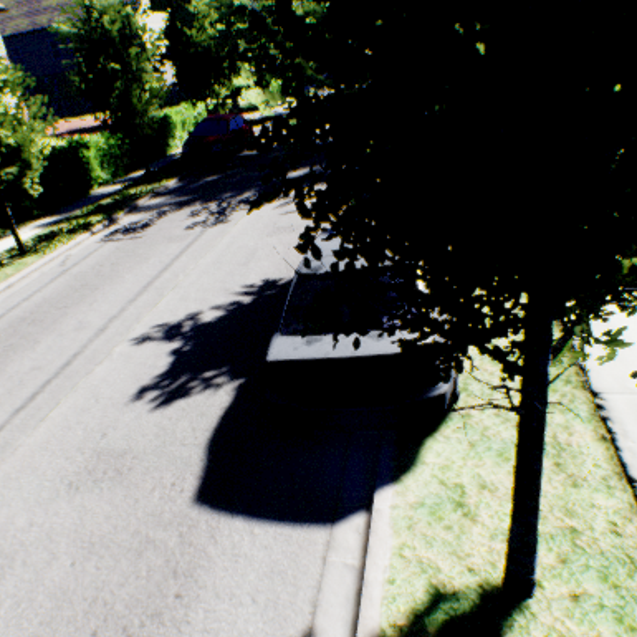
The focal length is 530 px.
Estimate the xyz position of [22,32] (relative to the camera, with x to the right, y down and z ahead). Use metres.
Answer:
(-26.35, -25.24, 46.55)

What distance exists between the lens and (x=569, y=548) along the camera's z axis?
4.05m

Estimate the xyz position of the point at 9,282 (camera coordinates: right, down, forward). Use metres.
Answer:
(-7.05, -0.81, 11.67)

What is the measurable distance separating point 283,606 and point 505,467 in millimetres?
2323

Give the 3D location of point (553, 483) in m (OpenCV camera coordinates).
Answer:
(2.01, 1.44, 4.64)

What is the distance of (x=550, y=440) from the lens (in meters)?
5.12

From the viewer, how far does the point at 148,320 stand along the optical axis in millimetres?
9022

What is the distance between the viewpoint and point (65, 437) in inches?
246

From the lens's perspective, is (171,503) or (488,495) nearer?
(488,495)

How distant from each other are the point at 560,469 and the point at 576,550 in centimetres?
87

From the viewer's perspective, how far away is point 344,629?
12.4ft

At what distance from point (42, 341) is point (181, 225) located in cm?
624

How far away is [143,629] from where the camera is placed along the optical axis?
3.92 m

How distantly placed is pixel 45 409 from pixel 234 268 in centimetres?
484

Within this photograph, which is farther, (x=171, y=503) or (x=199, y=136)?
(x=199, y=136)

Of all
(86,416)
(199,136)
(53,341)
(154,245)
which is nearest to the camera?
(86,416)

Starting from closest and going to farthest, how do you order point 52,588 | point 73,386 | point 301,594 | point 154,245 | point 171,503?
point 301,594
point 52,588
point 171,503
point 73,386
point 154,245

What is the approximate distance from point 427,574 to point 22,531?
152 inches

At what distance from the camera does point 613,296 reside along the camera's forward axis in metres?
3.08

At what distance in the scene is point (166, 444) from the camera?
591cm

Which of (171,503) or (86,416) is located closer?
(171,503)

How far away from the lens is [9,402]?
7.14 m

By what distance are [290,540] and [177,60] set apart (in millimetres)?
23952
